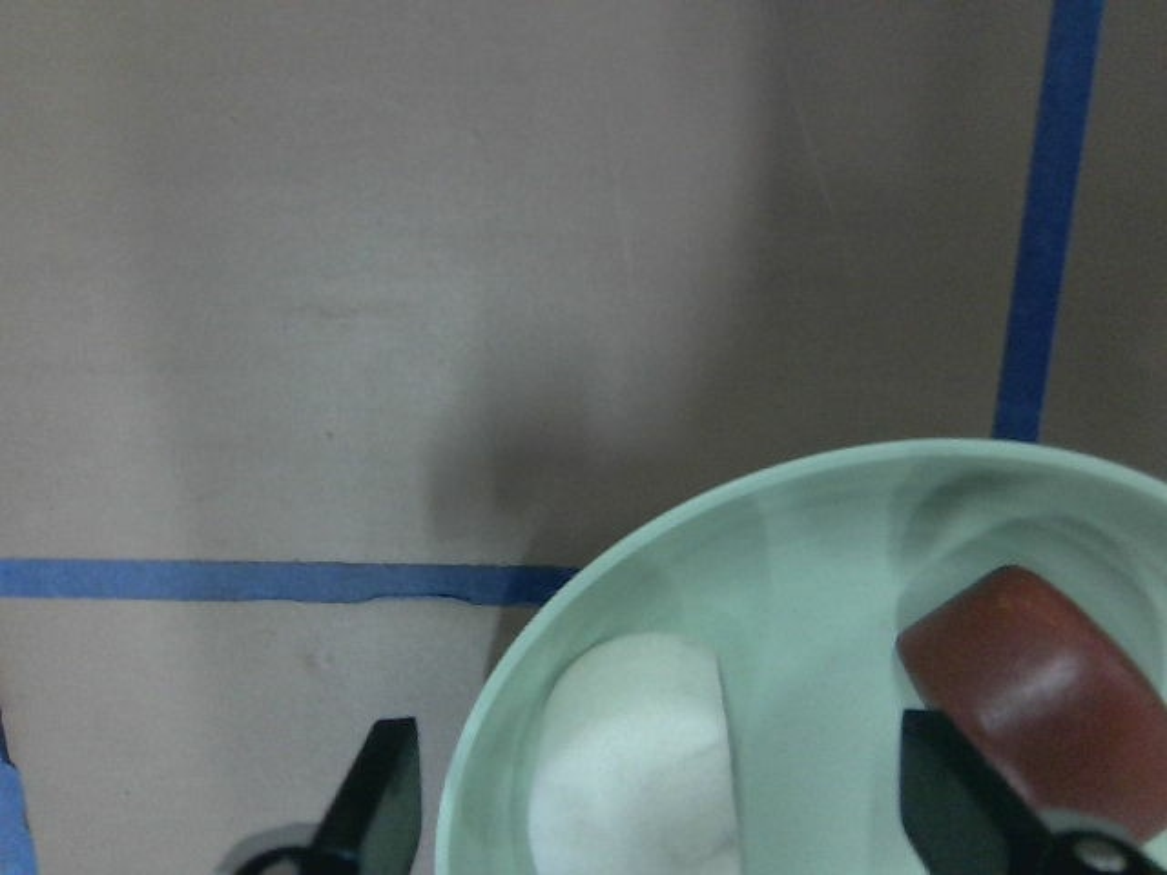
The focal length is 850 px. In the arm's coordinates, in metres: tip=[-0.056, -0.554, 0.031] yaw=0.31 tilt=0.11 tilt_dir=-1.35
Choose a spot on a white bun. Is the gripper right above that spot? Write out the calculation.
White bun: pixel (629, 766)
Spot straight below the gripper: (654, 743)
Offset right in the image ~ -0.005 m
Offset up in the image ~ -0.003 m
Image right, in the arm's axes = (cos(yaw), sin(yaw)) = (cos(0.31), sin(0.31)) = (0.952, 0.305)
Image up, in the arm's axes = (-sin(yaw), cos(yaw)) = (-0.305, 0.952)
Move = offset right * image right + offset up * image up = -0.005 * (0.952, 0.305) + (-0.003) * (-0.305, 0.952) = (-0.004, -0.004) m
Target = tip + move = (-0.056, -0.554) + (-0.004, -0.004) = (-0.060, -0.558) m
Distance to move = sqrt((-0.004)**2 + (-0.004)**2) = 0.006 m
Lined up (within 0.02 m)? 0.006 < 0.02, so yes
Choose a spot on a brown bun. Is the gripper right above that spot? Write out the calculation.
Brown bun: pixel (1031, 684)
Spot straight below the gripper: (654, 743)
Offset right in the image ~ 0.072 m
Offset up in the image ~ 0.009 m
Image right, in the arm's axes = (cos(yaw), sin(yaw)) = (cos(0.31), sin(0.31)) = (0.952, 0.305)
Image up, in the arm's axes = (-sin(yaw), cos(yaw)) = (-0.305, 0.952)
Move = offset right * image right + offset up * image up = 0.072 * (0.952, 0.305) + 0.009 * (-0.305, 0.952) = (0.066, 0.031) m
Target = tip + move = (-0.056, -0.554) + (0.066, 0.031) = (0.010, -0.523) m
Distance to move = sqrt(0.066**2 + 0.031**2) = 0.073 m
Lined up (within 0.02 m)? 0.073 >= 0.02, so no
